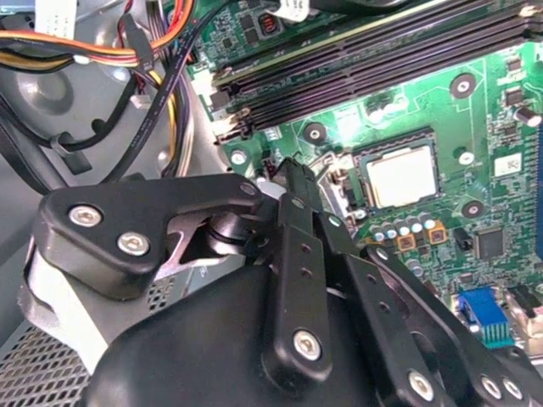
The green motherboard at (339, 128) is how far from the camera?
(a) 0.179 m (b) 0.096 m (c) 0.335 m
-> a
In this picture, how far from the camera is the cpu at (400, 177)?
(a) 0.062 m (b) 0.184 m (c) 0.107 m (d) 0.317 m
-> b
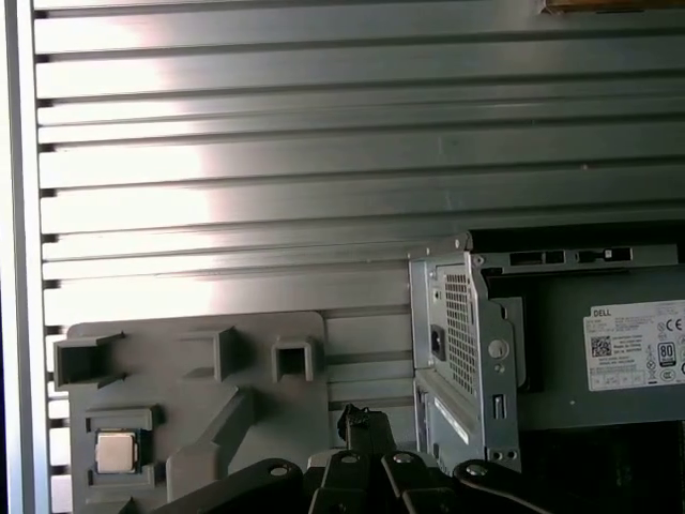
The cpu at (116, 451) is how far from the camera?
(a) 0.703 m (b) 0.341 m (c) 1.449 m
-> b
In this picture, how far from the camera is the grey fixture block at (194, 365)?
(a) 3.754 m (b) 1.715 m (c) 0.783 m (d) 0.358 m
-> d
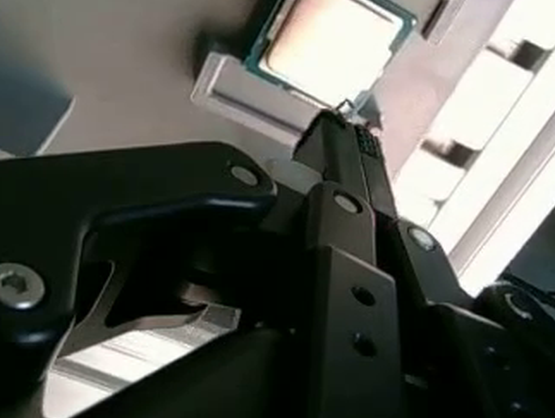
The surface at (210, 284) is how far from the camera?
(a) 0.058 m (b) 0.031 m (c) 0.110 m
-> c
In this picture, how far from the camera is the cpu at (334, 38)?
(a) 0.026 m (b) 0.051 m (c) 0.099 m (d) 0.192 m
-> d
